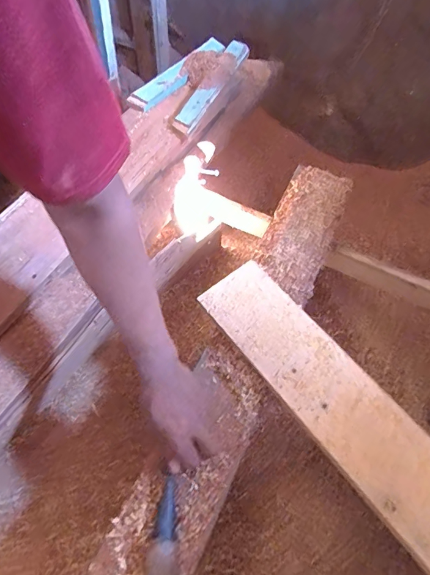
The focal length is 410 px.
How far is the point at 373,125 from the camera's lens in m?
1.279

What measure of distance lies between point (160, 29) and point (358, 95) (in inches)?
24.60

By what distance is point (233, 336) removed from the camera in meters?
0.598

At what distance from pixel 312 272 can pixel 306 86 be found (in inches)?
37.78

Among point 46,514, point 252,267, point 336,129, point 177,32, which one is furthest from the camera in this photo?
point 336,129

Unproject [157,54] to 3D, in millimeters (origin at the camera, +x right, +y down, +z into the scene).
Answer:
(-167, -676, 1158)

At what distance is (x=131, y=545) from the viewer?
0.504 metres

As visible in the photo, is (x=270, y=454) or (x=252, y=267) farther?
(x=270, y=454)

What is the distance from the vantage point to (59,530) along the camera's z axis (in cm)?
74.1

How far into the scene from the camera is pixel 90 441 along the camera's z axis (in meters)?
0.789

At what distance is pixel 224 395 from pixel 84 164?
0.399 m

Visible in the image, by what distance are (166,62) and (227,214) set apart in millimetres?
596

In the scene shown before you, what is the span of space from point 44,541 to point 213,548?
311 mm

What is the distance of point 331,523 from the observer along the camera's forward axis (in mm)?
855

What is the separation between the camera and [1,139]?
27.7cm

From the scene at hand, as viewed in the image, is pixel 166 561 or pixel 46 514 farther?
pixel 46 514

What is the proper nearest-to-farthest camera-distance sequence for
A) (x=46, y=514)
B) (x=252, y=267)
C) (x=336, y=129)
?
(x=252, y=267) < (x=46, y=514) < (x=336, y=129)

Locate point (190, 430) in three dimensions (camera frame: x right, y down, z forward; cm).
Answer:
(-3.0, 17.6, 50.6)

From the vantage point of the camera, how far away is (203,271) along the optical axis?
3.180 ft

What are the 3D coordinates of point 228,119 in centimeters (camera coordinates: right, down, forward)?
(3.1, -38.8, 92.9)

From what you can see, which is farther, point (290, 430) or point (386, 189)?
point (386, 189)

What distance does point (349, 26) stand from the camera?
3.768 feet

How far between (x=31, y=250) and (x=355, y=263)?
58.1cm
